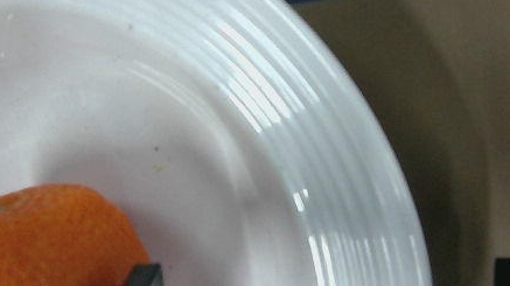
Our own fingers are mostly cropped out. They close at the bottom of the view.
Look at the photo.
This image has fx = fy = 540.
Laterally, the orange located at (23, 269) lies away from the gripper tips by 3 inches left.
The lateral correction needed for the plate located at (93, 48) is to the left.
